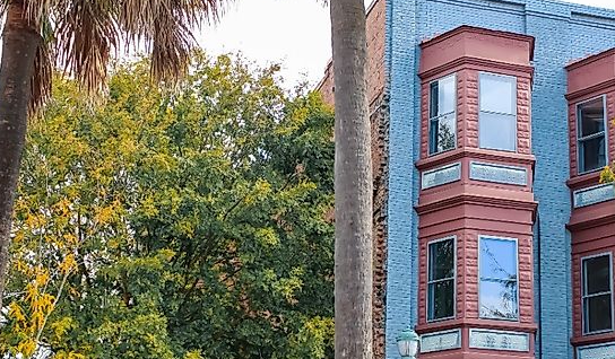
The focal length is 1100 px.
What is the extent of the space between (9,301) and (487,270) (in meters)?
9.27

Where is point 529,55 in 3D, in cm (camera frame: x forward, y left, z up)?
(2364, -479, 267)

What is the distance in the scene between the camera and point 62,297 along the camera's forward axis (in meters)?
21.6

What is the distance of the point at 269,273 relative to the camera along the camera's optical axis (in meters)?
22.7

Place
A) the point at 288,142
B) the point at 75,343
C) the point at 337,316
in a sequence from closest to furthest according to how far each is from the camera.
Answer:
the point at 337,316 < the point at 75,343 < the point at 288,142

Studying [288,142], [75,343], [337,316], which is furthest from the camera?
[288,142]

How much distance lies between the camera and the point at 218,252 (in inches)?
942

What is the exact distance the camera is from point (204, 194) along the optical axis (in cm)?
2320

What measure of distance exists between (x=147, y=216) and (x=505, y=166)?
7390mm

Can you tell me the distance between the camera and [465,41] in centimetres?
2291

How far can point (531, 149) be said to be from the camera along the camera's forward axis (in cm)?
2354

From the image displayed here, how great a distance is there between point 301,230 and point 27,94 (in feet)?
44.9

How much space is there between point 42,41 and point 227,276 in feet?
41.4

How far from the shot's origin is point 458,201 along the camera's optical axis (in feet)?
72.9

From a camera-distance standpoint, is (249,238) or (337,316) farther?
(249,238)

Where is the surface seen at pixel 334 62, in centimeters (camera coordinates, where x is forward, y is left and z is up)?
(1085, -26, 115)

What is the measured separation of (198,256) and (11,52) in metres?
13.7

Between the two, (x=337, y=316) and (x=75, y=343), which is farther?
(x=75, y=343)

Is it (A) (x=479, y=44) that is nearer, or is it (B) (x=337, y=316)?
(B) (x=337, y=316)

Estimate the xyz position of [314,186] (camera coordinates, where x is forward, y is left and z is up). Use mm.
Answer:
(24100, -162, -161)

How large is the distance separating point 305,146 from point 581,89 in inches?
244

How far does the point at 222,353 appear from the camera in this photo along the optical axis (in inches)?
900

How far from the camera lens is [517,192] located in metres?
22.6
